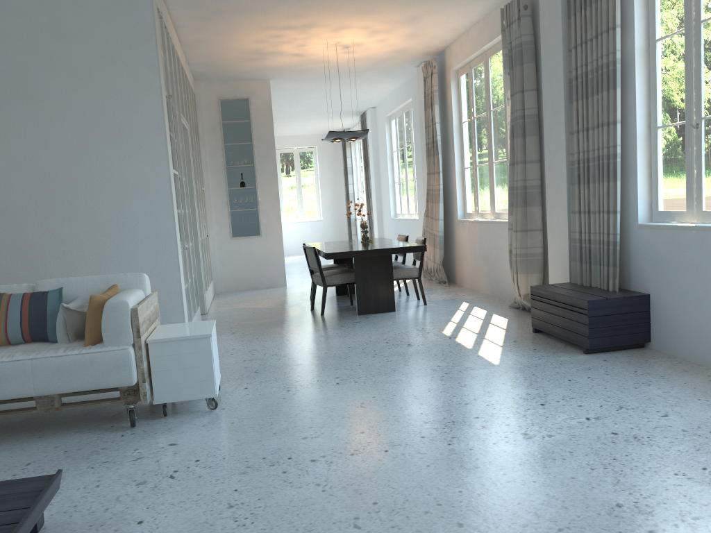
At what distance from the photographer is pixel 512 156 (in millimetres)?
6159

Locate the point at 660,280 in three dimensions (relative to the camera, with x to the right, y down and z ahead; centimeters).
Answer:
(217, 5, 438)

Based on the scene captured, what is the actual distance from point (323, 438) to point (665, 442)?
1655mm

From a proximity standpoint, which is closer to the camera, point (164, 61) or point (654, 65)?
point (654, 65)

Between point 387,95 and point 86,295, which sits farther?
point 387,95

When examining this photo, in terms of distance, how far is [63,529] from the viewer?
8.00 ft

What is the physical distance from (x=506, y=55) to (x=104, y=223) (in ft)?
13.6

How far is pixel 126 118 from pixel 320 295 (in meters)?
4.18

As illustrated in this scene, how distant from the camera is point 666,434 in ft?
9.71

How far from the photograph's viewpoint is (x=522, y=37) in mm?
5749

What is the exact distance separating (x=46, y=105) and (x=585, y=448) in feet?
14.9

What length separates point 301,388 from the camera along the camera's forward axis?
4.14m

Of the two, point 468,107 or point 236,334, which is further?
point 468,107

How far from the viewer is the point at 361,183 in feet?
51.4

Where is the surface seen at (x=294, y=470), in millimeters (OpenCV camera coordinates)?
(-284, 906, 2848)

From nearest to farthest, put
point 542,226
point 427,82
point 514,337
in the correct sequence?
1. point 514,337
2. point 542,226
3. point 427,82

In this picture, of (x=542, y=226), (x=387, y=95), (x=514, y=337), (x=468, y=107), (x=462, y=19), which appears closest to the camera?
(x=514, y=337)

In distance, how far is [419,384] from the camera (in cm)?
406

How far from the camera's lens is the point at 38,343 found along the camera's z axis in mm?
3847

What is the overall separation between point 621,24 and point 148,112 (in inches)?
146

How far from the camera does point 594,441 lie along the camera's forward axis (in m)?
2.93

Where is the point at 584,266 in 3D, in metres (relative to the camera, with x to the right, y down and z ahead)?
(1.91, -0.07, 5.14)

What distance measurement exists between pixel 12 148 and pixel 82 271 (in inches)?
42.9
